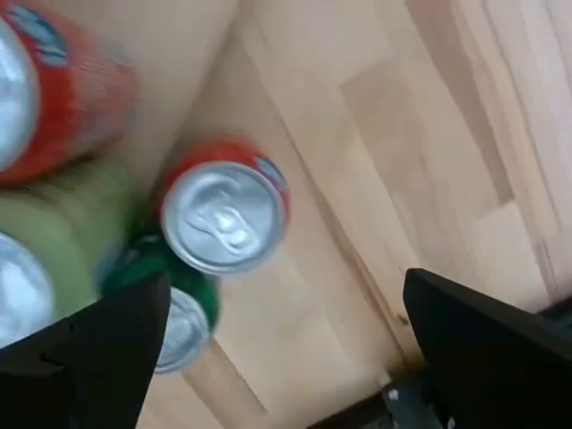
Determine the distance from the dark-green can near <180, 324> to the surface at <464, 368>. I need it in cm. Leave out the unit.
13.3
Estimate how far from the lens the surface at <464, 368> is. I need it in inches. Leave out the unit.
3.3
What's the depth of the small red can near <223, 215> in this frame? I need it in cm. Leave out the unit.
17.1
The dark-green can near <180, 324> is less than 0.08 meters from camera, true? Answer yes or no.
no
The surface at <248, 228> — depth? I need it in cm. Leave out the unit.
17.6
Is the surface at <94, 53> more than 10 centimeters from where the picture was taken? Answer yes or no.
yes
